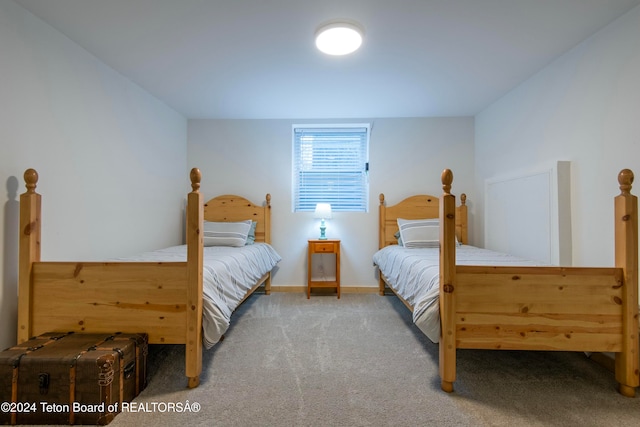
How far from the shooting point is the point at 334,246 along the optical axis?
10.3 ft

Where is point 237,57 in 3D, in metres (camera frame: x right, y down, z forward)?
(-0.61, -1.15, 2.06)

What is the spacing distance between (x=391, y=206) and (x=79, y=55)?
3048 mm

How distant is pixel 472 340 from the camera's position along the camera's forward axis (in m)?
1.42

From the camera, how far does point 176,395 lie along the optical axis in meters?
1.42

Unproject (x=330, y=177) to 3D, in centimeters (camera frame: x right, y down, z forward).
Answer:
(13, -45, 354)

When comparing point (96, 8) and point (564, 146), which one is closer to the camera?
point (96, 8)

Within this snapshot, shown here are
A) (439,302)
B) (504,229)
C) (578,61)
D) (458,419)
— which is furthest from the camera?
(504,229)

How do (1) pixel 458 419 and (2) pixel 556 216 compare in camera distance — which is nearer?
(1) pixel 458 419

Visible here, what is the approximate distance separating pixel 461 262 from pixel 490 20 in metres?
1.56

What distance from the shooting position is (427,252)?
2543 millimetres

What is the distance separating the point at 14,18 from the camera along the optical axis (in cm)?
153

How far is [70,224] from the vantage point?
1880 millimetres

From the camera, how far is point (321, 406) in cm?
133

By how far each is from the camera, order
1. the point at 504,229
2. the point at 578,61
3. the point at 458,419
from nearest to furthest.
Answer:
the point at 458,419 → the point at 578,61 → the point at 504,229

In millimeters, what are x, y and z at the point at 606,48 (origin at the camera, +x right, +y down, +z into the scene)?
(1789, -1030, 1748)

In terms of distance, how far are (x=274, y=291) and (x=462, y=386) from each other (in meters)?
2.29

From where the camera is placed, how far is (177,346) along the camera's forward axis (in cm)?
197

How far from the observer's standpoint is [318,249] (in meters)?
3.14

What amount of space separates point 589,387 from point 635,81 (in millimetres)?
1712

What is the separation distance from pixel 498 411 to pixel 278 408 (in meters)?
1.02

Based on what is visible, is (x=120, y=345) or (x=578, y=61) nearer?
(x=120, y=345)

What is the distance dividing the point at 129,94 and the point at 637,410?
387 cm
